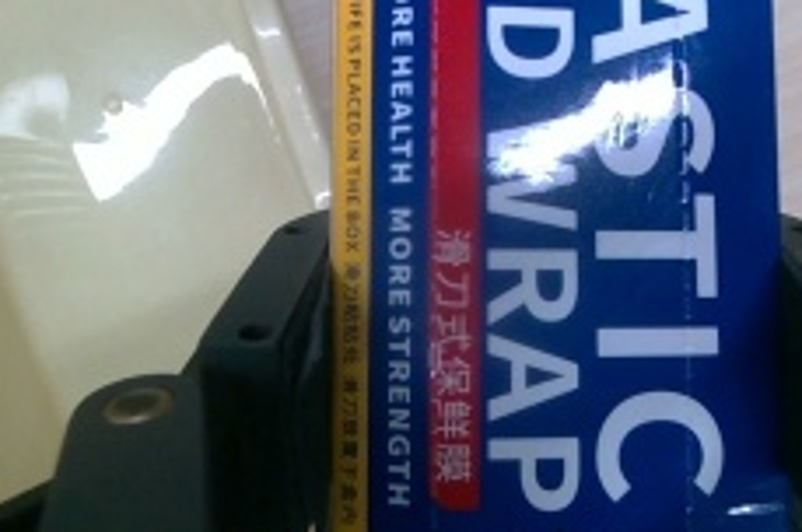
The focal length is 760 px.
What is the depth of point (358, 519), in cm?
8.3
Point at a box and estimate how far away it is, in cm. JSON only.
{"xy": [562, 484], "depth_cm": 8.3}
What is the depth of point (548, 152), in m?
0.088
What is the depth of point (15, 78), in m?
0.326
